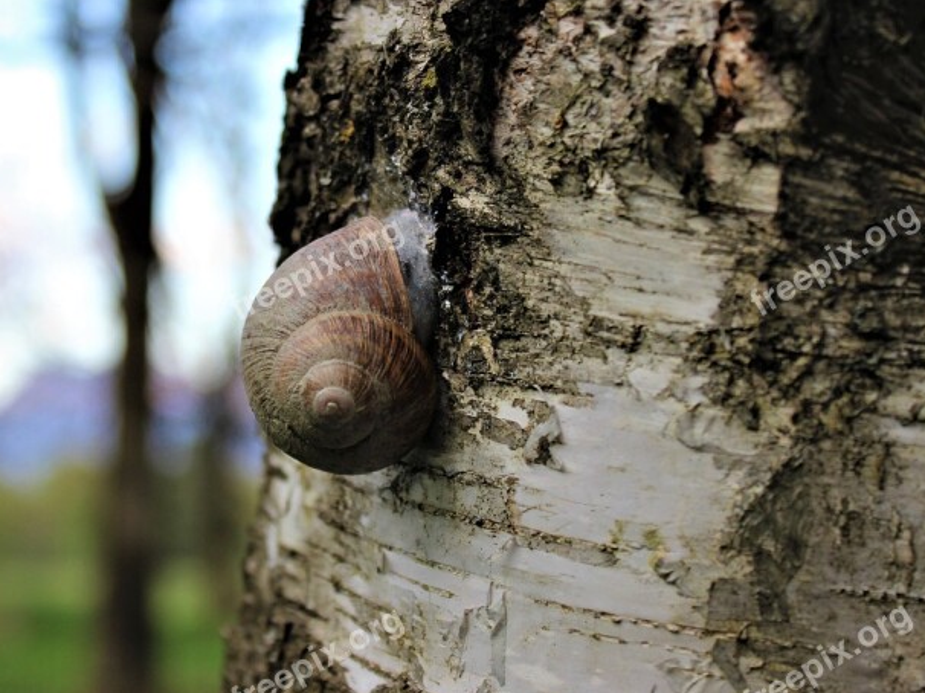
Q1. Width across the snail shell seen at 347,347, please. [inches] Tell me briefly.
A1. 1.5 inches, roughly.

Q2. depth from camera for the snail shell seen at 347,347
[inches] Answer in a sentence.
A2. The camera is 10.1 inches from the snail shell seen at 347,347.

